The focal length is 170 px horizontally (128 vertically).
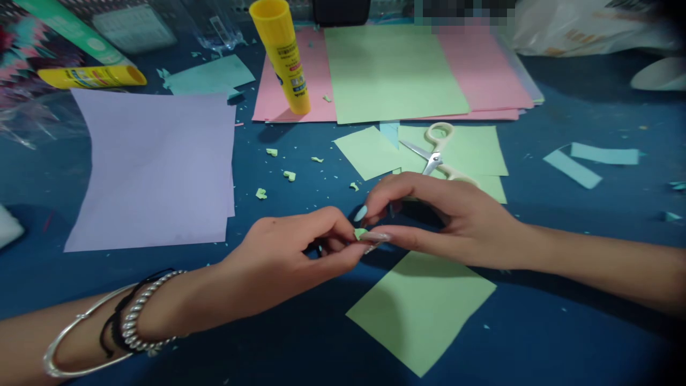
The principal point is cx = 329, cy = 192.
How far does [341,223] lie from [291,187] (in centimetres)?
8.6

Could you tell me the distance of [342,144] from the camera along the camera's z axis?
187mm

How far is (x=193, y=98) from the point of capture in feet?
0.693

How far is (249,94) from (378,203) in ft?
0.803

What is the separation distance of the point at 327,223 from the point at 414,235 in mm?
52

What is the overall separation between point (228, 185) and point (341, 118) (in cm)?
15.8

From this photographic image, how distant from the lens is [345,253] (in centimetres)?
11.0

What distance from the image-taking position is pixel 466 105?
0.619 ft

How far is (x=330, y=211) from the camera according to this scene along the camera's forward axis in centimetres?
11.0

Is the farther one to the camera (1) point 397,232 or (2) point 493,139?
(2) point 493,139

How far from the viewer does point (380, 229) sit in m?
0.105

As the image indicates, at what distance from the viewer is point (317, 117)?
0.195 meters

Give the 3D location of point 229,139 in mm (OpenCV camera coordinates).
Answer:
(-114, -81, 192)

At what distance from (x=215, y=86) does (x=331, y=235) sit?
284 mm

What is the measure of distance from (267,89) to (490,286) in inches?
13.88

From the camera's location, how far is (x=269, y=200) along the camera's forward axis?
169mm

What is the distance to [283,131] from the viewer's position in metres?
0.194

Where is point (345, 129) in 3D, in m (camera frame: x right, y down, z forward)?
(0.019, -0.096, 0.193)

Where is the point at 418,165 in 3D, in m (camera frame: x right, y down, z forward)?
(0.094, -0.038, 0.175)
